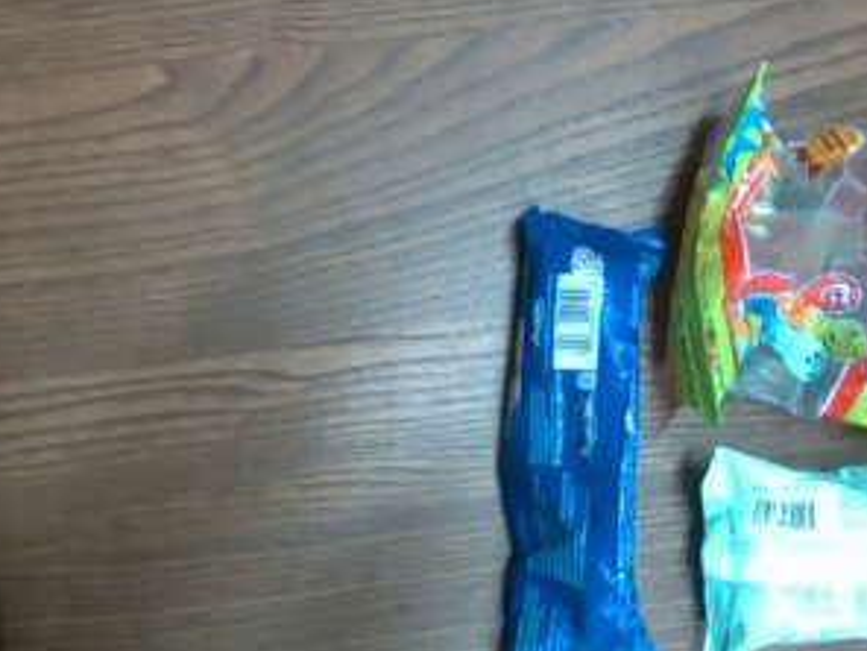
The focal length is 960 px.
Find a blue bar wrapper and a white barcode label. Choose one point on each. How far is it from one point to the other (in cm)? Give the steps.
Blue bar wrapper: at (581, 646), depth: about 35.4 cm
White barcode label: at (575, 285), depth: about 36.3 cm
Difference in the image plane: about 13.5 cm
Depth difference = 36.3 - 35.4 = 0.9 cm
Distance = sqrt(difference in the image plane^2 + depth difference^2) = sqrt(13.5^2 + 0.9^2) = 13.5 cm
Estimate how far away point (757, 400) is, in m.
0.392
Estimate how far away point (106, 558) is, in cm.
37.6
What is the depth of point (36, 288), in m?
0.380
